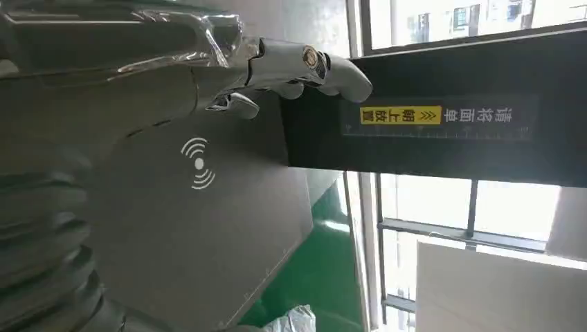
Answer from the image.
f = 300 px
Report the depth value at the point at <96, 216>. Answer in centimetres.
23.6 cm

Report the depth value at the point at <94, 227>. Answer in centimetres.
23.5 cm

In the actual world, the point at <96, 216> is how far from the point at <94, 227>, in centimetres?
0.9 cm

